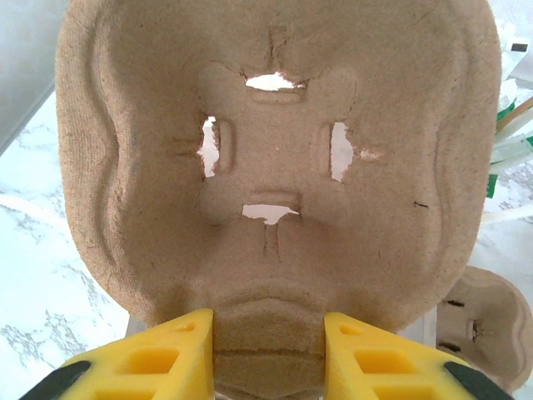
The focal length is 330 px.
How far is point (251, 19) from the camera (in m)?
0.091
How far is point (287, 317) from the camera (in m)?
0.085
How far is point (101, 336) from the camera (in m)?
0.380
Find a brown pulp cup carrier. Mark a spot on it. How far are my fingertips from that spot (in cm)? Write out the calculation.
Where the fingertips would meet: pixel (267, 327), depth: about 9.3 cm
Brown pulp cup carrier: pixel (376, 245), depth: about 10.1 cm
Ahead = object depth - fingertip depth = 10.1 - 9.3 = 0.8 cm
Right of the fingertips: about 3.4 cm
Down from the fingertips: about -2.2 cm
Total distance = sqrt(ahead^2 + right^2 + down^2) = sqrt(0.8^2 + 3.4^2 + (-2.2)^2) = 4.1 cm
